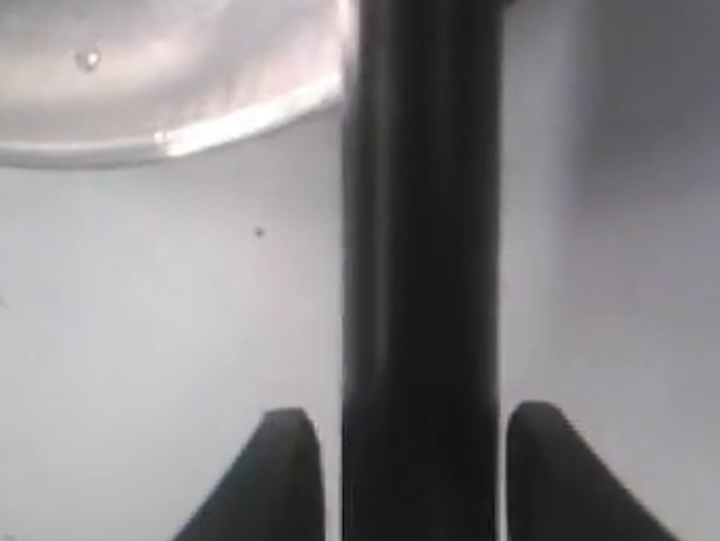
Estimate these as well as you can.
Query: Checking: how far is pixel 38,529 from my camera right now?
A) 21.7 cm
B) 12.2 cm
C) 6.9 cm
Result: A
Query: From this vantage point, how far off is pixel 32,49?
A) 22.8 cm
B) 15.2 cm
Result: B
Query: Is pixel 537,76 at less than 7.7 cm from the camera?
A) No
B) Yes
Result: A
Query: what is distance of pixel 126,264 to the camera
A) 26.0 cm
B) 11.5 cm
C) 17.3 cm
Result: C
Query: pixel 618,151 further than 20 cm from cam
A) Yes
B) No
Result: B
